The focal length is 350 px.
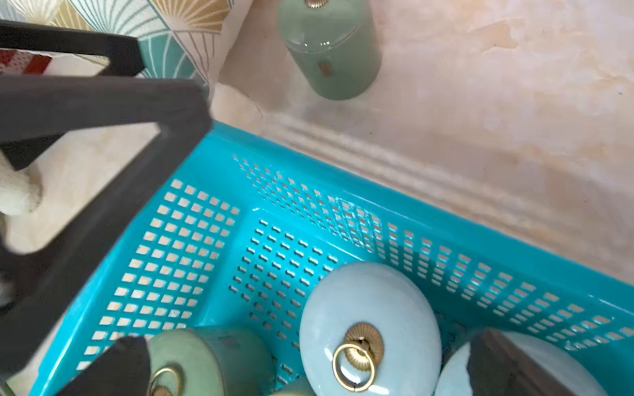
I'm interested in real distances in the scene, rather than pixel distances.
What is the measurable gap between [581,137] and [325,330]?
246 millimetres

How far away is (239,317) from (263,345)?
0.033 meters

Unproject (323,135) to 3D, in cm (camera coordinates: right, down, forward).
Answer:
(0.7, -6.0, 34.6)

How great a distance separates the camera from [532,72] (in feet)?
0.992

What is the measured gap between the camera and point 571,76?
29.2cm

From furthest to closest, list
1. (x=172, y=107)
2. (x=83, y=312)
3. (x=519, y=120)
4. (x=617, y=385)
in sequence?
(x=519, y=120) → (x=83, y=312) → (x=617, y=385) → (x=172, y=107)

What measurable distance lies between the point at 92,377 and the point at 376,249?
216 millimetres

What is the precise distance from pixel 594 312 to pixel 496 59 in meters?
0.221

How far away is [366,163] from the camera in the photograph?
1.070 ft

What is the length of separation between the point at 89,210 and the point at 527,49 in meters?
0.354

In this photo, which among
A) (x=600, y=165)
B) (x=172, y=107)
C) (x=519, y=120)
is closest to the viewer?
(x=172, y=107)

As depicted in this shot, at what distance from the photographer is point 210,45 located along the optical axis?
312 mm

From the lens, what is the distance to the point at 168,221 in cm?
27.7

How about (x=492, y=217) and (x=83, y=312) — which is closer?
(x=83, y=312)

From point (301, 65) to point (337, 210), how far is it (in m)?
0.133

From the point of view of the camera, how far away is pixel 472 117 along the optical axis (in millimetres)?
308

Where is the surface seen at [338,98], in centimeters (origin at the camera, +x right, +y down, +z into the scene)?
(2.1, -9.4, 34.3)

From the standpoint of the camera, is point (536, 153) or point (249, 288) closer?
point (536, 153)

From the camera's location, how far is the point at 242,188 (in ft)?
1.043

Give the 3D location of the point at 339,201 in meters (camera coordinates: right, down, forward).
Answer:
(0.014, 0.001, 0.223)

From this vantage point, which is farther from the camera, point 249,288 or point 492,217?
point 249,288

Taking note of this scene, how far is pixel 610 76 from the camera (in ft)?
0.931

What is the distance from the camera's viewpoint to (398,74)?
1.111 ft
